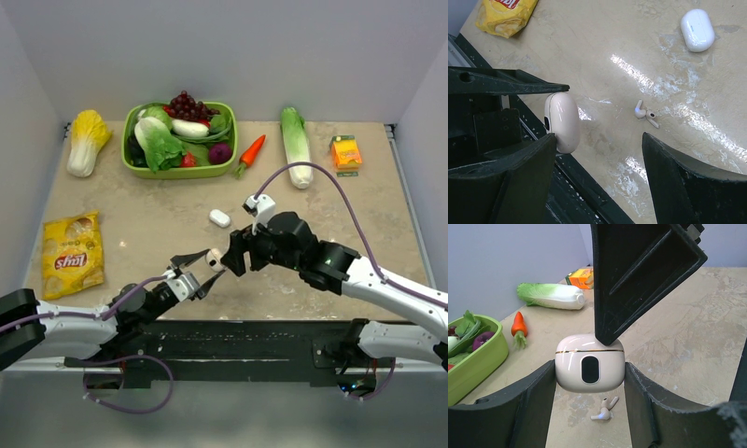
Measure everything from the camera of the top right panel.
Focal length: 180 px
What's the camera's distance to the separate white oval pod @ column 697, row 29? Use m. The camera is 0.272m from the separate white oval pod @ column 697, row 29.
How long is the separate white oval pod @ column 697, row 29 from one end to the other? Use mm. My estimate is 65mm.
